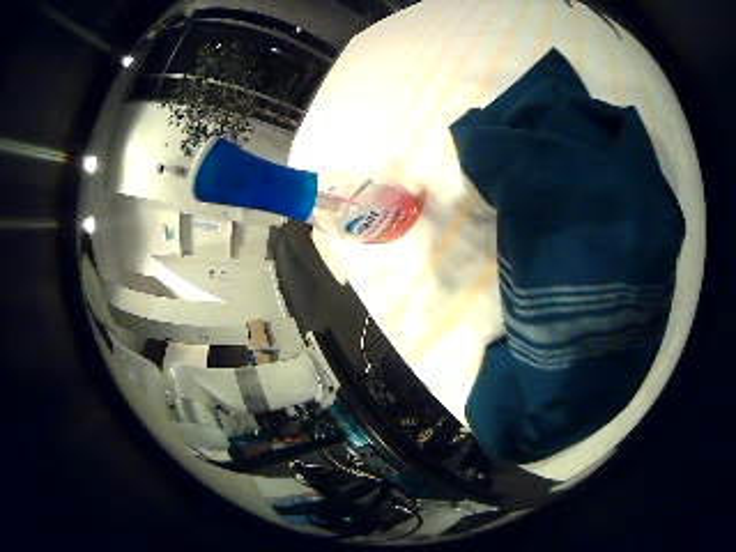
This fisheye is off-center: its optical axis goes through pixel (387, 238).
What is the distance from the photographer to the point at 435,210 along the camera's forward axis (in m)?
0.233

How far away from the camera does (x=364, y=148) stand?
1.238 ft

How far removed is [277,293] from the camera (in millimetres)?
2628

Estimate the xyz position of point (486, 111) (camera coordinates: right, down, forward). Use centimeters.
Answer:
(10.6, -13.5, 15.9)

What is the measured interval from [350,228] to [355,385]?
0.949ft

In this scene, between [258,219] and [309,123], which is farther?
[258,219]

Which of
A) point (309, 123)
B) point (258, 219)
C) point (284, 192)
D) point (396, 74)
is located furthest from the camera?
point (258, 219)

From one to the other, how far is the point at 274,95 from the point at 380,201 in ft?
12.040

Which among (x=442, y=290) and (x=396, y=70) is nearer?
(x=442, y=290)

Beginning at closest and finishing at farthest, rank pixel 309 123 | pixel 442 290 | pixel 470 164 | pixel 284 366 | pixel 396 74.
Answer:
pixel 470 164
pixel 442 290
pixel 284 366
pixel 396 74
pixel 309 123

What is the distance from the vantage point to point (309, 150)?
675 millimetres

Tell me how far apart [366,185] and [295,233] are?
9.213 feet

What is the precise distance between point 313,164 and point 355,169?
0.318 meters

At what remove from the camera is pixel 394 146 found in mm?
310

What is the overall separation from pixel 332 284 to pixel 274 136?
2424 mm

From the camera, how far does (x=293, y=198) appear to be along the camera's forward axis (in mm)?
135

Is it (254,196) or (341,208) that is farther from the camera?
(341,208)

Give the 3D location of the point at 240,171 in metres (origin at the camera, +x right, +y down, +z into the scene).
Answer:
(-0.115, -0.043, 0.097)

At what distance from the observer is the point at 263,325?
1862 mm

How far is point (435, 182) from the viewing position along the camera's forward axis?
9.40 inches

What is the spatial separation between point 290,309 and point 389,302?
2906 mm

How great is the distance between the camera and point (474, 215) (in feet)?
0.644

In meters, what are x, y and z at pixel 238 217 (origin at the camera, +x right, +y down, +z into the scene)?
(-2.673, -0.196, 2.295)
